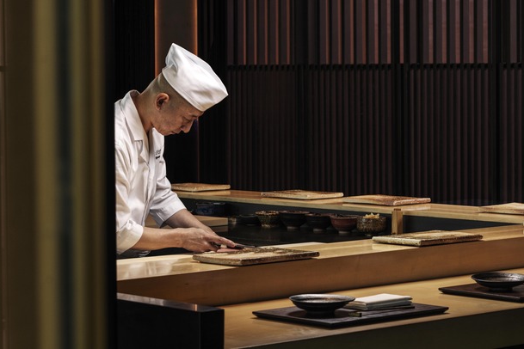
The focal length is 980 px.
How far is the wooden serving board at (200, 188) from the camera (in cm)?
527.3
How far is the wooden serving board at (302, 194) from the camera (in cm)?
480.1
